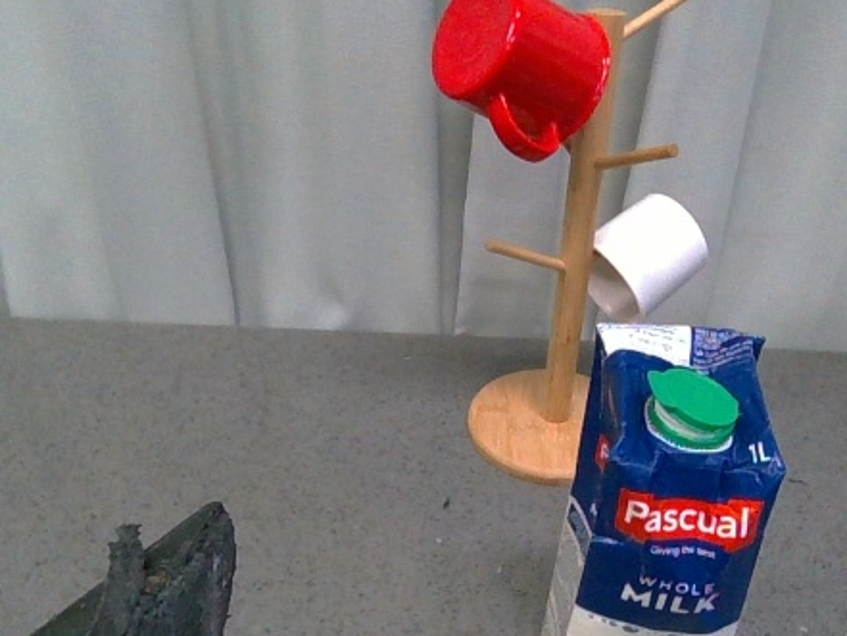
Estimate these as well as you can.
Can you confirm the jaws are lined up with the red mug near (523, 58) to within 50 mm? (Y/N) Y
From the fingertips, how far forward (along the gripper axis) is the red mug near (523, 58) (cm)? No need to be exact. 33 cm or so.
